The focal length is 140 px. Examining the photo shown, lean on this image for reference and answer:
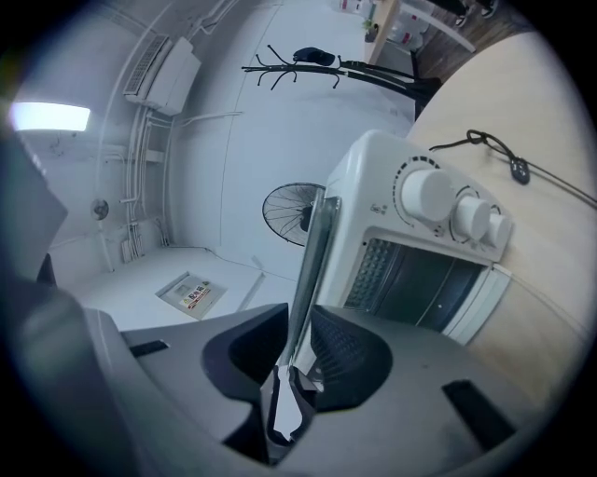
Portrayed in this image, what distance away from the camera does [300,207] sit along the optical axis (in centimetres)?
109.8

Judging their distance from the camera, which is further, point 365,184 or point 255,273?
point 255,273

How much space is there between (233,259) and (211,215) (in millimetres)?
624

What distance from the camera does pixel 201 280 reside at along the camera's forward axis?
4.188 ft

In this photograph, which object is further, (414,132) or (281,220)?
(281,220)

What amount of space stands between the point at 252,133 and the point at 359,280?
1.667 meters

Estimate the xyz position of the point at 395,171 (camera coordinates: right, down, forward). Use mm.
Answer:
(68, -44, 83)

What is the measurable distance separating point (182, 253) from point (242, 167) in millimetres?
1399

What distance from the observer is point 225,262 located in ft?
5.366

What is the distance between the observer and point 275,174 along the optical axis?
4.566ft

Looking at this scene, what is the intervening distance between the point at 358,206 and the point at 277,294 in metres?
1.459

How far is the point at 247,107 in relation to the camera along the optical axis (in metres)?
1.197

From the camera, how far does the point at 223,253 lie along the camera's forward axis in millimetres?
1697

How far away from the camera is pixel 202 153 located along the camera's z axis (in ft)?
4.521

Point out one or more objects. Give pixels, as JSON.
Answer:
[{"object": "cable", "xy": [512, 167]}]

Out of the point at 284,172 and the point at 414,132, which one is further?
the point at 284,172

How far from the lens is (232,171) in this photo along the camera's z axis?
4.672ft

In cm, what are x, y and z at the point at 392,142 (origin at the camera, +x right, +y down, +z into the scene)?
(6.5, -6.5, 7.7)
